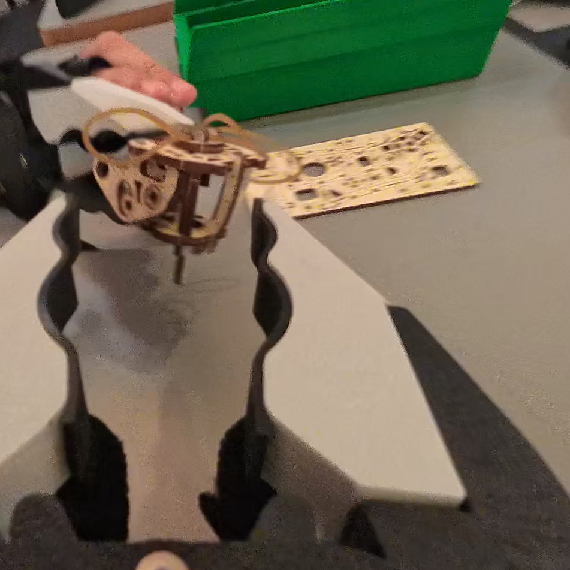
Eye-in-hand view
Question: So is the green bin near x=343, y=24 further from the camera than 240 millimetres, would you say? Answer yes or no.
Answer: yes

Question: Could you estimate how far the grey table near x=529, y=298 is from the camera? A rough figure will do.
Answer: Maybe 323 millimetres.

Question: What's the distance to the punched wooden parts sheet near x=374, y=167 from the camera position? A rough figure will do.
Answer: Approximately 409 millimetres.

